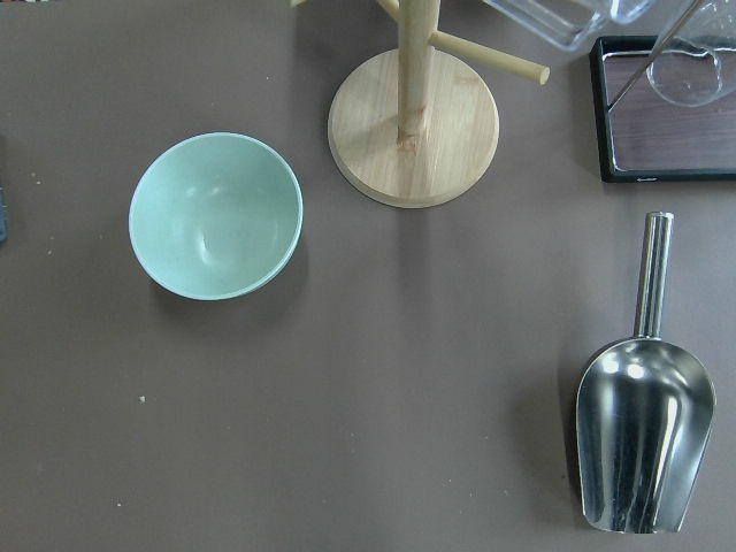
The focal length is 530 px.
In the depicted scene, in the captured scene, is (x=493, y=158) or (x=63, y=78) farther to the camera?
(x=63, y=78)

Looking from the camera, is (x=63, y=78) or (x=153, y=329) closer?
(x=153, y=329)

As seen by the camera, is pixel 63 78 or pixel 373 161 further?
pixel 63 78

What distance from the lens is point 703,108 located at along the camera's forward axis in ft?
1.531

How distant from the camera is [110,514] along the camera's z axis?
1.376 feet

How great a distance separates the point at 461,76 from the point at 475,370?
0.258m

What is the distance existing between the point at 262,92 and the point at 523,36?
0.248 m

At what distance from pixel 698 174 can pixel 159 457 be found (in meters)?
0.505

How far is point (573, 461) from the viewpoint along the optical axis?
413mm

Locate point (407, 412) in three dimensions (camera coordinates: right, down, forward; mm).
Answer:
(31, 111, 427)

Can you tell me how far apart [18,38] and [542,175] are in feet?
1.692

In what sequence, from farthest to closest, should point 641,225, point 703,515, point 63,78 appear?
point 63,78, point 641,225, point 703,515

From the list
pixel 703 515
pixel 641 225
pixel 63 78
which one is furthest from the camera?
pixel 63 78

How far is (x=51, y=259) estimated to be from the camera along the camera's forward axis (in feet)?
1.531

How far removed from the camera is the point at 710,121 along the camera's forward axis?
46.3 centimetres

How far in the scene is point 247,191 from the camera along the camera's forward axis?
0.450m

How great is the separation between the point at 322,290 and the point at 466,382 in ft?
0.461

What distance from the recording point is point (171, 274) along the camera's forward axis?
0.416 meters

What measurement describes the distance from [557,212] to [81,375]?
0.425 metres

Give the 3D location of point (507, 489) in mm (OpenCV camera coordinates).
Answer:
(107, 166, 411)

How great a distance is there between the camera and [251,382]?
437mm

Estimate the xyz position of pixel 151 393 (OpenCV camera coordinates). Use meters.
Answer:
(-0.180, 0.099, 0.438)

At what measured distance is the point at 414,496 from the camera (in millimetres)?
413
